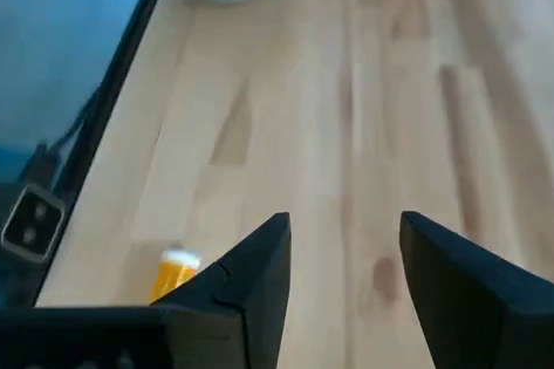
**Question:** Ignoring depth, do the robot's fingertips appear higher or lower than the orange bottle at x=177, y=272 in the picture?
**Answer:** higher

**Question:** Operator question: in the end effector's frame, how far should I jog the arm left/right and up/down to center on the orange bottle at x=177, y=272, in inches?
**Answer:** 4.3 to the left, then 4.3 down

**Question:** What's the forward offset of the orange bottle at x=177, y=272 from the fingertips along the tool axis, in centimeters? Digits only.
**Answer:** 12.5

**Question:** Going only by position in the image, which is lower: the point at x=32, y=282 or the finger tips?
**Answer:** the point at x=32, y=282

